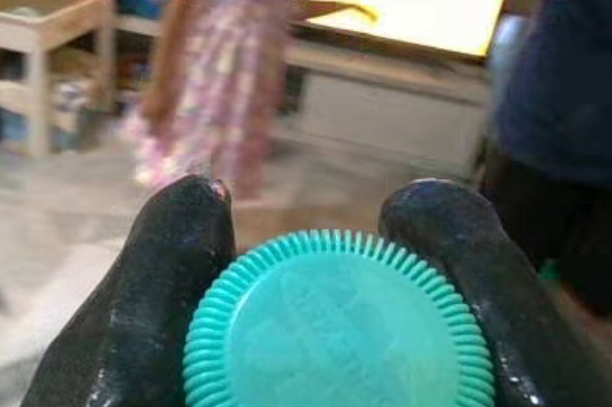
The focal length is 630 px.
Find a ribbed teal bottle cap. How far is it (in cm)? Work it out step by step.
Location: (336, 390)
Edge pixels: (186, 391), (494, 391)
Size in pixels = 494 − 186 = 308 px
Actual size ≈ 3.1 cm
Distance = focal length × actual size / size in pixels = 630 × 3.1 / 308 = 6.3 cm
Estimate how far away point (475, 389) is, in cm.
6.3
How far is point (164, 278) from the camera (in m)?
0.070
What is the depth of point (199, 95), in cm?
113.8
